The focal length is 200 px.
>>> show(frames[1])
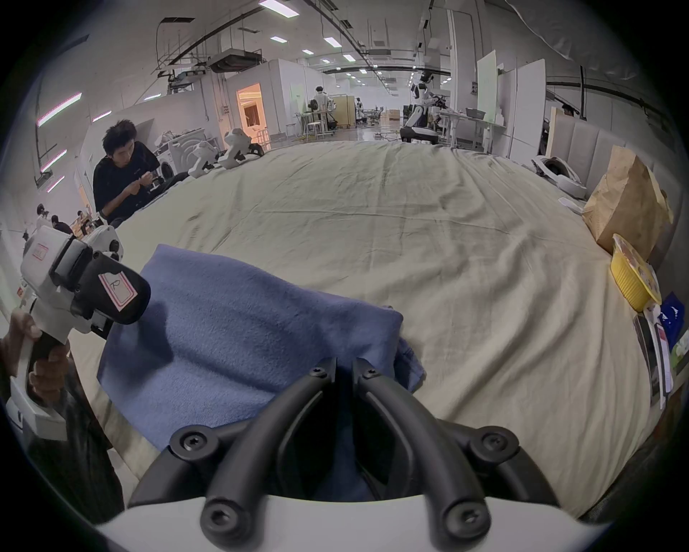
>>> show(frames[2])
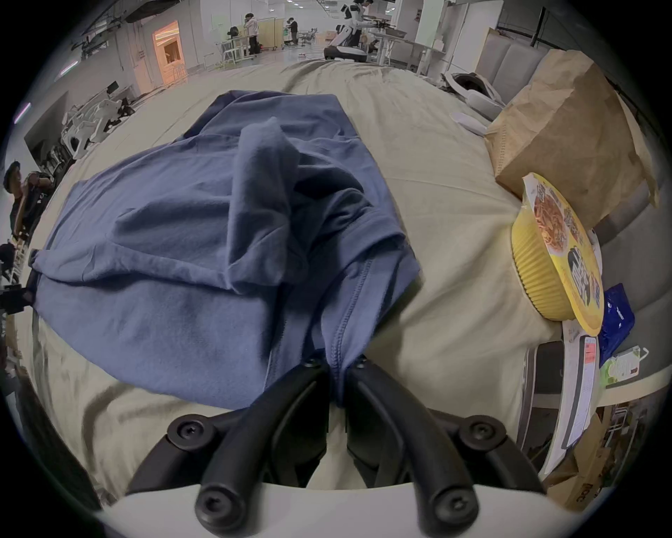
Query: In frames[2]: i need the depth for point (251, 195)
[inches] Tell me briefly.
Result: Looks like 3.5 inches.
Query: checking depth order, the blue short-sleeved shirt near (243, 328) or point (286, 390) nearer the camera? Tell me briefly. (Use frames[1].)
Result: Point (286, 390).
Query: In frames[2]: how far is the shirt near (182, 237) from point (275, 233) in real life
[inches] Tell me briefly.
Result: About 3.7 inches.
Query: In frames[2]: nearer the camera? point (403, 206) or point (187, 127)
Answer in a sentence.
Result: That's point (403, 206).
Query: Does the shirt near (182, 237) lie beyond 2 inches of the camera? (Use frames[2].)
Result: yep
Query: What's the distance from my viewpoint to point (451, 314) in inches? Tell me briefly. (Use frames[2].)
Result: 4.8 inches or so.
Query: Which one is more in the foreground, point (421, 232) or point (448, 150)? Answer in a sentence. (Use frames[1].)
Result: The closer one is point (421, 232).
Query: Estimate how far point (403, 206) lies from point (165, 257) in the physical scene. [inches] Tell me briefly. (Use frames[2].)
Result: 7.8 inches
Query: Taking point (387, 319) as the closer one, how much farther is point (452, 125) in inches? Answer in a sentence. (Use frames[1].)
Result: Point (452, 125) is farther by 102.4 inches.
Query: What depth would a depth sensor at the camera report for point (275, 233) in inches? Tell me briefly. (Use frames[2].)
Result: About 3.8 inches from the camera.
